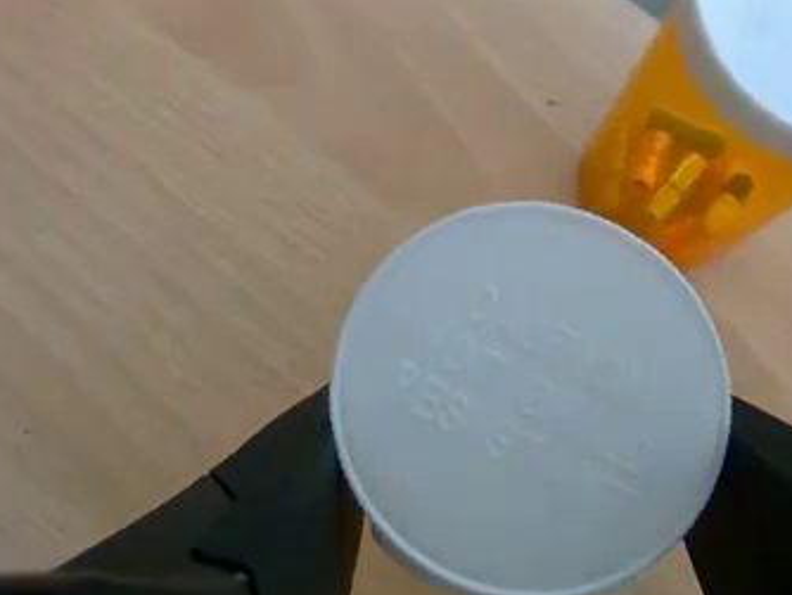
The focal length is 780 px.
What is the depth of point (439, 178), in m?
0.167
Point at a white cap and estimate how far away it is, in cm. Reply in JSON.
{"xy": [532, 385], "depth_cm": 8.6}
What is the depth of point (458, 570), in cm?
8.1
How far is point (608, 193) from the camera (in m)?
0.162
